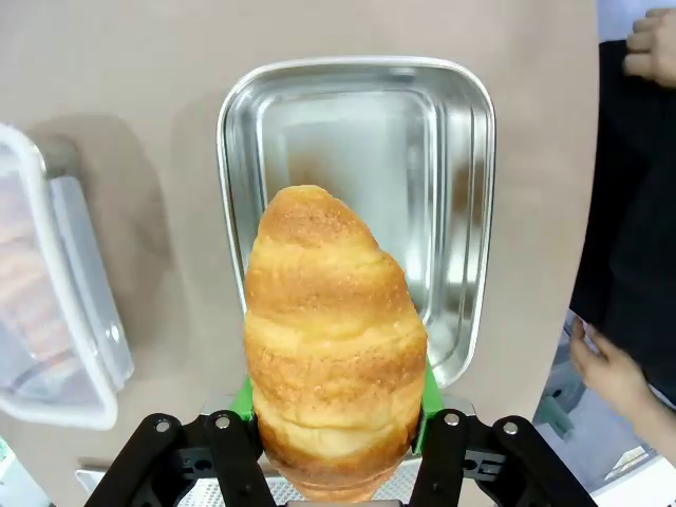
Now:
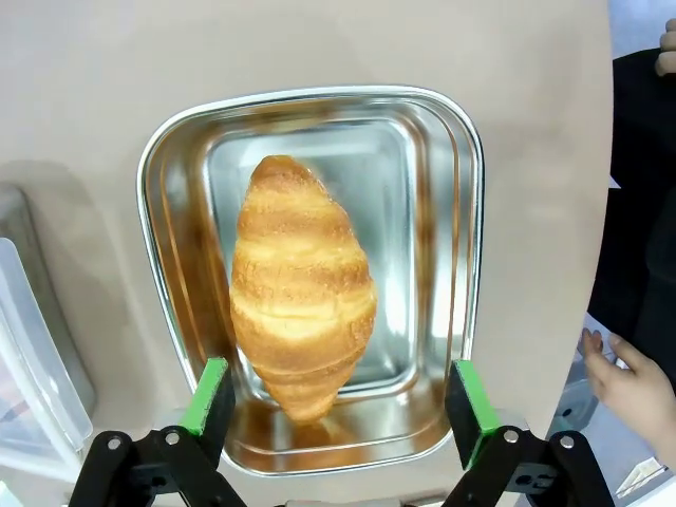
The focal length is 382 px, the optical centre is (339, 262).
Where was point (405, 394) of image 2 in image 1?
hidden
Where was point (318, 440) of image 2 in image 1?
hidden
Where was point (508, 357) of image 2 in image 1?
[510, 306]
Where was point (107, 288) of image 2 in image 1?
[153, 235]
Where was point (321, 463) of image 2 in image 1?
hidden
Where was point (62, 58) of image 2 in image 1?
[122, 23]
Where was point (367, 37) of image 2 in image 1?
[398, 23]
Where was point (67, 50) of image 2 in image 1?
[127, 16]
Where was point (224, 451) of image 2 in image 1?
hidden
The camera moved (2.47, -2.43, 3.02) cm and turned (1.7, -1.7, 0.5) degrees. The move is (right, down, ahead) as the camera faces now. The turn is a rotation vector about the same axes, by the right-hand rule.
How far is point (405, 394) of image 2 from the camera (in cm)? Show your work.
Match in image 1: hidden, so can't triangulate
Depth ≈ 21.9 cm
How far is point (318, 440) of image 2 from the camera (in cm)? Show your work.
Match in image 1: hidden, so can't triangulate
Depth ≈ 20.1 cm
